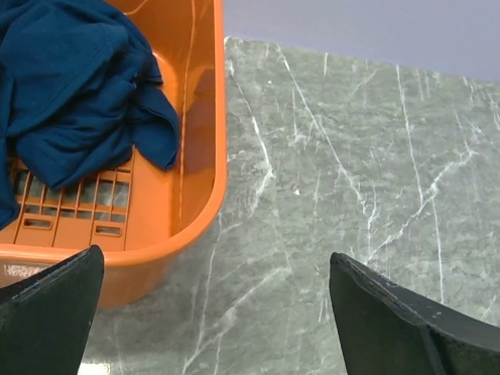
Question: Which vertical line of a 3x3 composition grid lies closer to the cloth located at column 63, row 92: right or left?
Answer: left

Question: Which way should the basket located at column 141, row 211 be pushed to move it toward the nearest side edge of the photo, left or right?
Answer: left

